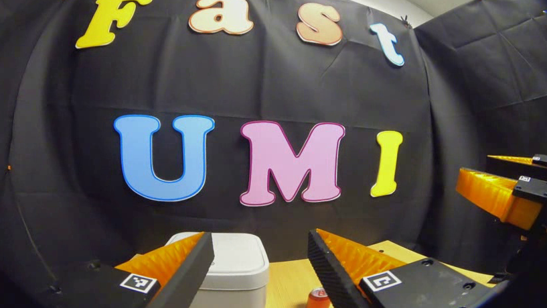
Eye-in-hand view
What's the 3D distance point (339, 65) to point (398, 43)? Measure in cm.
42.1

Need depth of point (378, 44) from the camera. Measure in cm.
74.5

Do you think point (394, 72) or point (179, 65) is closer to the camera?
point (179, 65)

